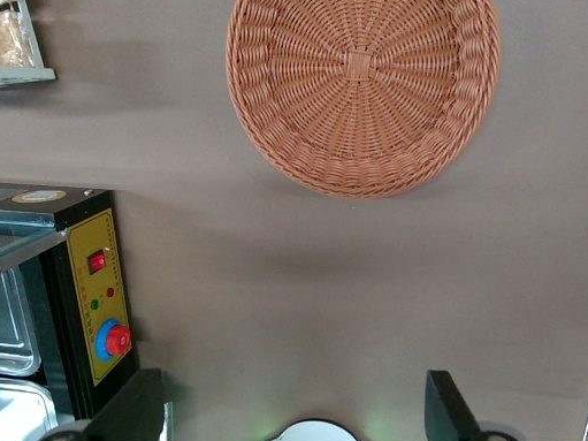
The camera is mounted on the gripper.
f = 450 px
how far till the fingertips are even with the reddish-brown wicker basket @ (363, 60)
In cm, please. Roughly is fine.
39 cm
Compute the x-y correction (gripper frame, no approach) needed to point the gripper at the reddish-brown wicker basket. In cm, please. Roughly is fine.
right: 5 cm, up: 19 cm
